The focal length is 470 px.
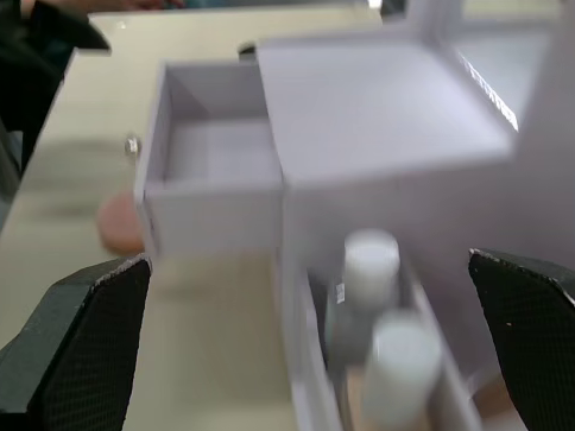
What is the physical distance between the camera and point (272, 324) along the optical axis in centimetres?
31.5

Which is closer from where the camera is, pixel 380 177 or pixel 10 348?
pixel 10 348

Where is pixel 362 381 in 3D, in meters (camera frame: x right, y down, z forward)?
(0.033, 0.073, 0.206)

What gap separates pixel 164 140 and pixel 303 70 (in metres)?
0.107

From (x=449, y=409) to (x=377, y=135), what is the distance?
0.144 meters

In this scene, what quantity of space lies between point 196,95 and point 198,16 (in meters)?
0.449

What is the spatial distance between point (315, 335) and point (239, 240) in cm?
6.8

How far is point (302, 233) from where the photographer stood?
0.261m

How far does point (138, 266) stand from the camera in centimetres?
9.0

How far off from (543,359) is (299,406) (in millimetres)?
210

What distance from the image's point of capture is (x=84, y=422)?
65mm

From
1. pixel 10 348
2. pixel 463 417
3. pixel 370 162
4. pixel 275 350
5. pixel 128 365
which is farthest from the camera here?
pixel 275 350

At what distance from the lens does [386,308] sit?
220 millimetres

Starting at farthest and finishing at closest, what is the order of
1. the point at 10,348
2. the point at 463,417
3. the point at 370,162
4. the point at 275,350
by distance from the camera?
the point at 275,350 → the point at 370,162 → the point at 463,417 → the point at 10,348

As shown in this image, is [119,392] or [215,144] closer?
[119,392]

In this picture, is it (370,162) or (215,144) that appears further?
(215,144)

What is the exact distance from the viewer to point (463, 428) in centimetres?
18.7

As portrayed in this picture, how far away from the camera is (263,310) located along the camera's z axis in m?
0.323

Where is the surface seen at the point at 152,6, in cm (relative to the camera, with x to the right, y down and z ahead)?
(-25.7, -39.9, 88.9)

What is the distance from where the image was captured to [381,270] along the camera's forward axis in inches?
8.44

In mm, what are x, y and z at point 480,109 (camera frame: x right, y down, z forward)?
(117, -64, 288)

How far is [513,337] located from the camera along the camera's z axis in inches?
3.43

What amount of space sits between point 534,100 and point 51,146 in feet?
1.391
